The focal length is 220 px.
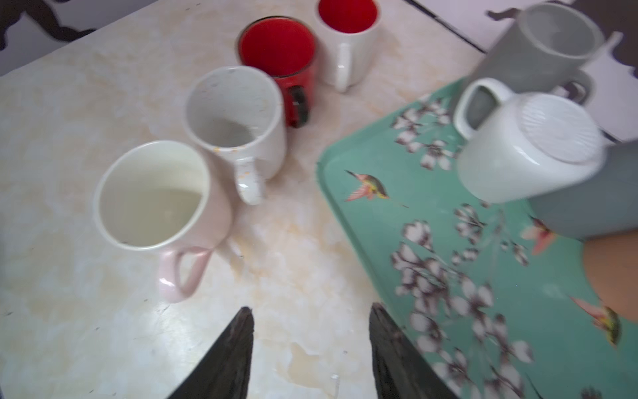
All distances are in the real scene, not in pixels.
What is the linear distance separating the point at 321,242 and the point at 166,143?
0.577 ft

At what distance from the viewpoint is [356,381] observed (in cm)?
21.4

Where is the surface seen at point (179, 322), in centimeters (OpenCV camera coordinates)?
(-13.3, 12.4, 22.7)

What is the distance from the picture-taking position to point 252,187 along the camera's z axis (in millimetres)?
189

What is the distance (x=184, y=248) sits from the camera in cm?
17.3

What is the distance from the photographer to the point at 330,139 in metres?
0.31

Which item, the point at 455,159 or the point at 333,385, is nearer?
the point at 333,385

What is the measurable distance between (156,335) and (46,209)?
19.9cm

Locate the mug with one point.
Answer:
(155, 197)

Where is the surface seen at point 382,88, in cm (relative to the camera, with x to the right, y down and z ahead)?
(10.9, -14.6, 33.9)

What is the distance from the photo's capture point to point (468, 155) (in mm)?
269

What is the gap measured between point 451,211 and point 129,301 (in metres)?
0.37

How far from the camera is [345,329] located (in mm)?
229

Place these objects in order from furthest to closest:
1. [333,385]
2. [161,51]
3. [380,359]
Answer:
1. [161,51]
2. [333,385]
3. [380,359]

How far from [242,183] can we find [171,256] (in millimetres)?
72

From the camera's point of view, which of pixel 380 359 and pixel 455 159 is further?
pixel 455 159

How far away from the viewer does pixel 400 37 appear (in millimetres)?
378

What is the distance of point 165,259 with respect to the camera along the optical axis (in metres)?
0.16
